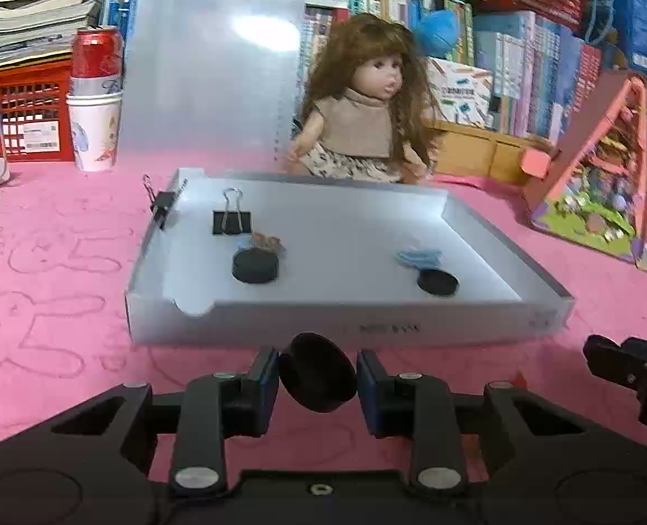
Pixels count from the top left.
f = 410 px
1. Determine the distance from the spot at pixel (194,518) to the spot at pixel (597,325). Answer in centimetres. Round it.
Estimated: 37 cm.
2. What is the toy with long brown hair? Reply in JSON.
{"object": "doll"}
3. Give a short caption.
Gripper holding a black disc on pink
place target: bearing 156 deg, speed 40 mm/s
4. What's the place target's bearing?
The place target's bearing is 156 deg.
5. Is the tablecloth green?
No, it's pink.
6. How far away from the viewer does the spot at pixel (194,518) sit in centimetres? Round it.
The depth is 5 cm.
